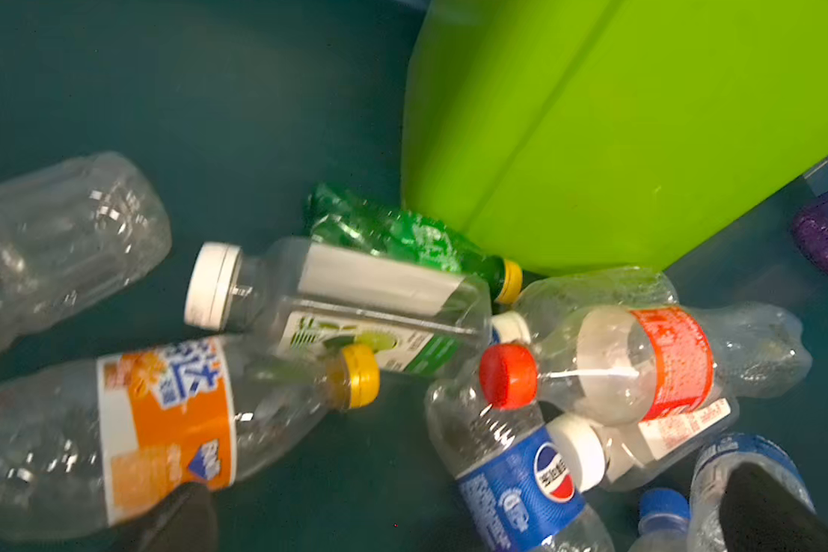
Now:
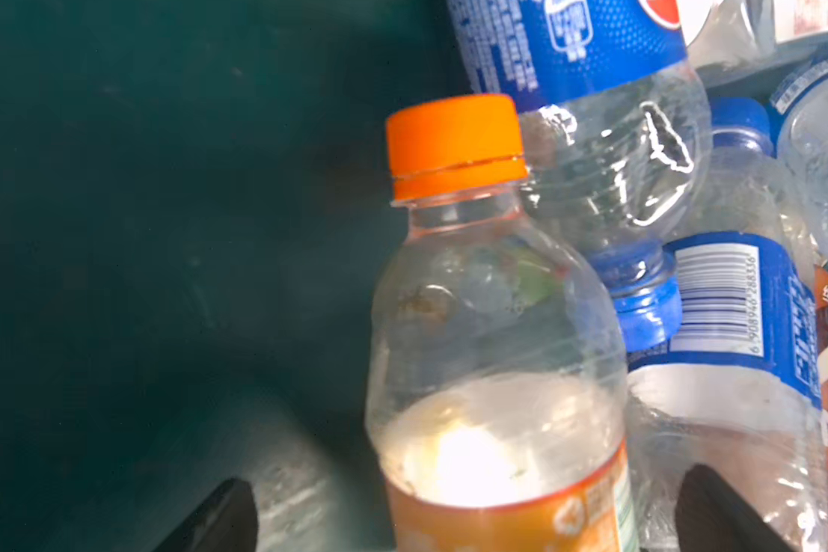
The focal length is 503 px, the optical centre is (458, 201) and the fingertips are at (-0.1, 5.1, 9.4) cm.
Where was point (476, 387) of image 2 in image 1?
out of view
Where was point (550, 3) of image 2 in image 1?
[506, 505]
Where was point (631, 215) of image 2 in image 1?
out of view
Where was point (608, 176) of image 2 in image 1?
out of view
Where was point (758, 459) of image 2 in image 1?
out of view
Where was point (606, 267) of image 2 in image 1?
out of view
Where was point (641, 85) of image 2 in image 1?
[558, 536]
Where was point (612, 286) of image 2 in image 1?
out of view
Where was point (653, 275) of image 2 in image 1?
out of view
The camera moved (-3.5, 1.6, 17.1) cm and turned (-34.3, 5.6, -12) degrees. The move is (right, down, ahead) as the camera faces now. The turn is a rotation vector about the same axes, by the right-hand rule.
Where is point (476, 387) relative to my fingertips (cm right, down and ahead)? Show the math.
Same point in image 1: out of view, so can't triangulate
Estimated depth ≈ 8.9 cm
Right of the camera ≈ 0.3 cm
Down from the camera ≈ 3.0 cm
From the fingertips = (right, down, depth) - fingertips = (0.3, 3.0, 8.9) - (-0.1, 5.1, 9.4) = (0.4, -2.1, -0.5) cm
If I closed now, would that point be between the fingertips? no
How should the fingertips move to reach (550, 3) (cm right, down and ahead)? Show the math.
Same point in image 1: (506, 505)
Lens distortion: small, but non-square pixels can throw off triangulation
Estimated depth ≈ 11.1 cm
Right of the camera ≈ 2.0 cm
Down from the camera ≈ -4.1 cm
From the fingertips = (right, down, depth) - fingertips = (2.0, -4.1, 11.1) - (-0.1, 5.1, 9.4) = (2.1, -9.2, 1.7) cm
If I closed now, would that point be between the fingertips? no
